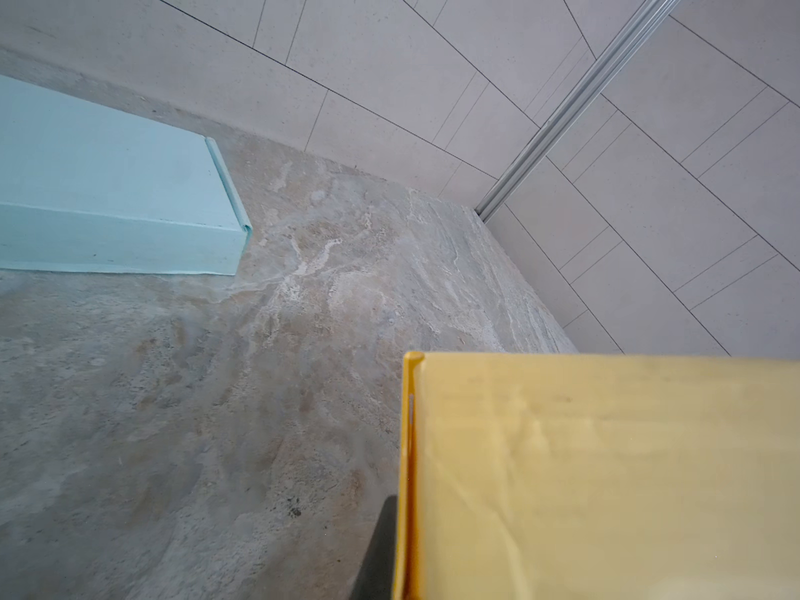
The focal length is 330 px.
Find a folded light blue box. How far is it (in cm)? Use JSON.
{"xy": [77, 198], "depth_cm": 18.1}
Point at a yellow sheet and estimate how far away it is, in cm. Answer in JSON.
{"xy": [649, 468], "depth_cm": 5.6}
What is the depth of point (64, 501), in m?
0.143
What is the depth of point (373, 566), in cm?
6.7
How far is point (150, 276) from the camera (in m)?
0.224
